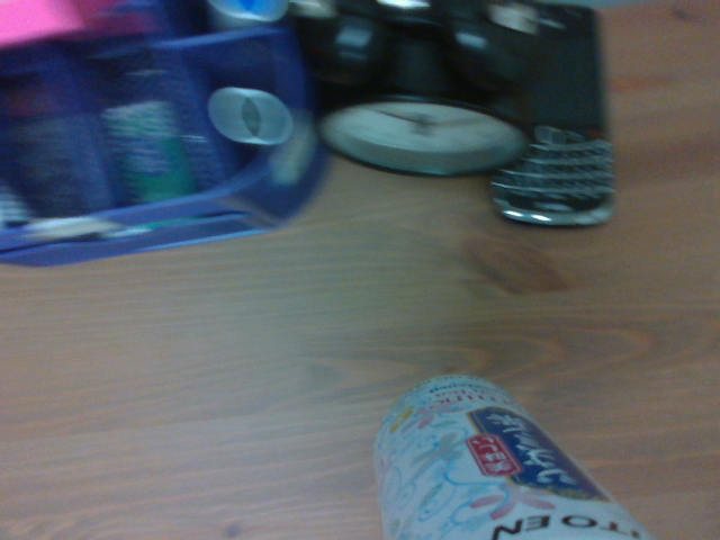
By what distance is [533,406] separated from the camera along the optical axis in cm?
36.8

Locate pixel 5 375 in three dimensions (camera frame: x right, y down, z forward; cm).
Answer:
(-20.0, 6.3, 38.7)

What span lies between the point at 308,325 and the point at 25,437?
0.563ft

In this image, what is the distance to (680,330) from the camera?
36.3cm

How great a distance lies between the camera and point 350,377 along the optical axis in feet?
1.230

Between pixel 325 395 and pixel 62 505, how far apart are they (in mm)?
160

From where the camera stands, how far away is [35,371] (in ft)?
1.267

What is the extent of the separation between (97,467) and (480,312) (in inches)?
9.03

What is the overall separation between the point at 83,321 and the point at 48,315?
20mm

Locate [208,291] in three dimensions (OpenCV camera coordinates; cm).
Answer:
(-8.5, 1.6, 38.0)

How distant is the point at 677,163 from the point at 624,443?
15.0 cm

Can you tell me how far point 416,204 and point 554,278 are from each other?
84mm

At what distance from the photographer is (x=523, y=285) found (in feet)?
1.209

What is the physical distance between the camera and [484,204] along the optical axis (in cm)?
37.0

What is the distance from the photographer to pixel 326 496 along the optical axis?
376 mm

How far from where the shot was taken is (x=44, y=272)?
0.388 metres

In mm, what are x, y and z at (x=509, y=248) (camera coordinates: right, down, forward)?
(80, -8, 369)

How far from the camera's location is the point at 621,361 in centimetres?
36.7
